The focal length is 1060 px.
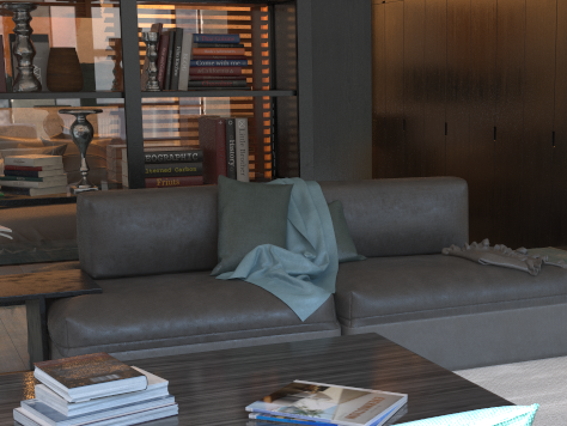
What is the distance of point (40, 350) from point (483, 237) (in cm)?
457

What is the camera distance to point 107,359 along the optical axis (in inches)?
105

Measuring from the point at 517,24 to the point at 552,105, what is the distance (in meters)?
0.69

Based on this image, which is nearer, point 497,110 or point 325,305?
point 325,305

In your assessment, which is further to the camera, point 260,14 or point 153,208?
point 260,14

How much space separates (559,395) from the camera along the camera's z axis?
3660 millimetres

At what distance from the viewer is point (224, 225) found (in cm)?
411

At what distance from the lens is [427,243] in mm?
4526

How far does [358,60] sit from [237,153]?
84 centimetres

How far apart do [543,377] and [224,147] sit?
8.52 ft

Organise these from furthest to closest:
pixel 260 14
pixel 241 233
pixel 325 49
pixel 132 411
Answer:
pixel 260 14 > pixel 325 49 > pixel 241 233 > pixel 132 411

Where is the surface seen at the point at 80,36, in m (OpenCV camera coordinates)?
(-1.09, -0.95, 5.97)

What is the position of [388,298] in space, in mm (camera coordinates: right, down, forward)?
(386, 315, 3888)

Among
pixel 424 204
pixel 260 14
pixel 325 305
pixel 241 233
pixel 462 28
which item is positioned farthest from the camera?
pixel 462 28

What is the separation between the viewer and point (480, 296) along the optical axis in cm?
402

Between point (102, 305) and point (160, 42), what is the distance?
2.46m

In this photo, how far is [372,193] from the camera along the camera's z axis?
14.6 ft

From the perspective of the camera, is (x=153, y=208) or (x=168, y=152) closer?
(x=153, y=208)

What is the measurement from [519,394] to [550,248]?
3343mm

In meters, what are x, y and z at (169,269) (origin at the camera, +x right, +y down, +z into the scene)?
(-0.44, 0.22, 4.20)

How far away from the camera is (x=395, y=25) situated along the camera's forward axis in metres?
8.94

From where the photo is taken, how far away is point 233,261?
159 inches

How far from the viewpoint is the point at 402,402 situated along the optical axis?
8.52ft
